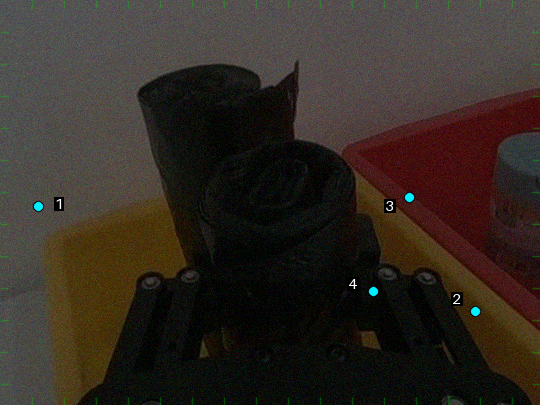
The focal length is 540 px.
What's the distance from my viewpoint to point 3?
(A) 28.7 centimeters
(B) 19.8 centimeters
(A) 28.7 centimeters
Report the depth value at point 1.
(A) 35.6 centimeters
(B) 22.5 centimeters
(A) 35.6 centimeters
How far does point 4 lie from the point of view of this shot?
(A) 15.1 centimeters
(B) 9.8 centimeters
(A) 15.1 centimeters
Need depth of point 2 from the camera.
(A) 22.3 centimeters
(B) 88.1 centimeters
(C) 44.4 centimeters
(A) 22.3 centimeters
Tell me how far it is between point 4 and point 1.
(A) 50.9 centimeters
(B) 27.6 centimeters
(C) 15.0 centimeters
(B) 27.6 centimeters
